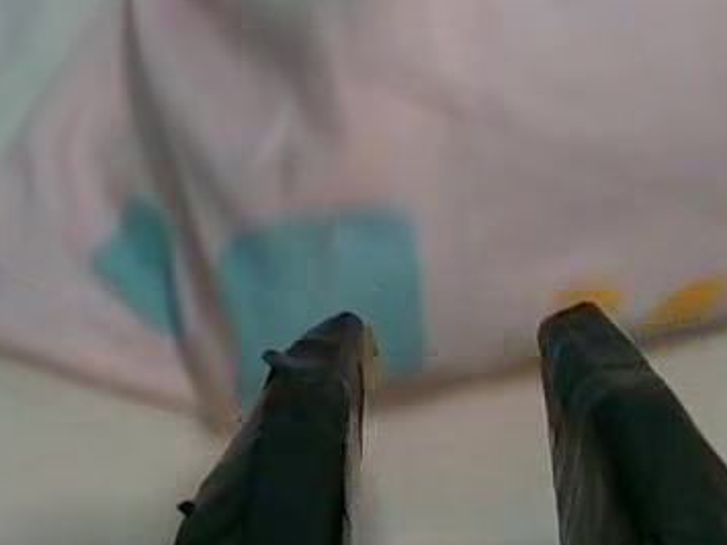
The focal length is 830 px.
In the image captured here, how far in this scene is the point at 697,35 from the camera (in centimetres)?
15.8

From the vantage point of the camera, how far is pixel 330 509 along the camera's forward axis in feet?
0.23

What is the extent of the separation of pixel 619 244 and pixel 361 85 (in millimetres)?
69

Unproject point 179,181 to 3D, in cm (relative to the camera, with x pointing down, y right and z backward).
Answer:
(-2.5, -5.0, -22.4)

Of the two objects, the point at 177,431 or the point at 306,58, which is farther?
the point at 177,431

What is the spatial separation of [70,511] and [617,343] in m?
0.18

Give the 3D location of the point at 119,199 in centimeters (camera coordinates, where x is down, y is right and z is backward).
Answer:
(-2.2, -7.3, -25.1)

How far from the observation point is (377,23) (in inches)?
6.46

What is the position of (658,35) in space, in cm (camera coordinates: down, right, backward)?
(-4.6, 5.7, -15.7)

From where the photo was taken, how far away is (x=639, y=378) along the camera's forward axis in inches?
3.28

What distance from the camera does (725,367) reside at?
0.22m

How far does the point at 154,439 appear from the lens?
23.0 cm

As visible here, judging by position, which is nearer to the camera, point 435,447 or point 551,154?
point 551,154

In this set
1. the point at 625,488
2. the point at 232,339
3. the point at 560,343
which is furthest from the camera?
the point at 232,339

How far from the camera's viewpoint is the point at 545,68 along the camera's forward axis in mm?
161

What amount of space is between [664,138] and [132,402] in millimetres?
157

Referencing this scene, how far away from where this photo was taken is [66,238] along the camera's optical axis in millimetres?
252

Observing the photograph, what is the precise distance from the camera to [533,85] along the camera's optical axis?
162 millimetres

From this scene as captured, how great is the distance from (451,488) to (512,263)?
0.218 ft

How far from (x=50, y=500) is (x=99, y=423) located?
0.02m

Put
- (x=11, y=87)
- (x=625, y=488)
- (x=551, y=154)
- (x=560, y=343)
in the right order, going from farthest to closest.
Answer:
(x=11, y=87) > (x=551, y=154) > (x=560, y=343) > (x=625, y=488)

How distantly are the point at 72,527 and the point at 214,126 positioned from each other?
11.6cm

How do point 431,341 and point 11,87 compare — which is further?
point 11,87
